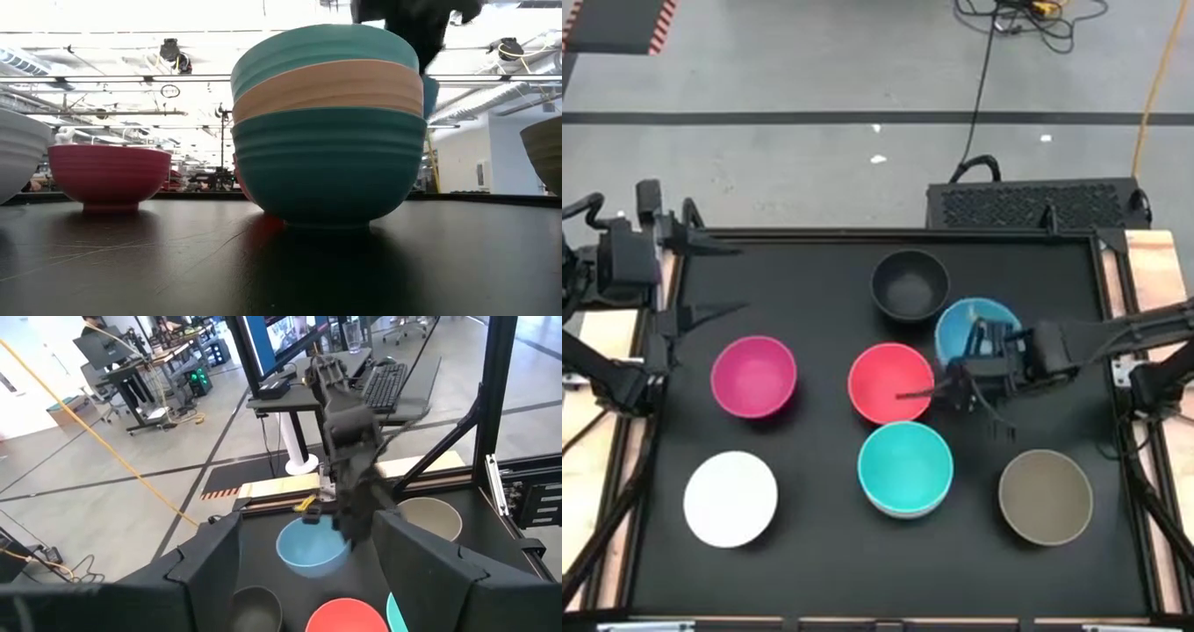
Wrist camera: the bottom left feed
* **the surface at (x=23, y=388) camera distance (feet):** 17.7
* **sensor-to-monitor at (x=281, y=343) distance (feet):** 4.2
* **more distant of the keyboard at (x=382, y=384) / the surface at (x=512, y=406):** surface at (x=512, y=406)
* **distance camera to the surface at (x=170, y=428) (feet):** 14.5
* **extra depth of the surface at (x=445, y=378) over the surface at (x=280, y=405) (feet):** 6.6
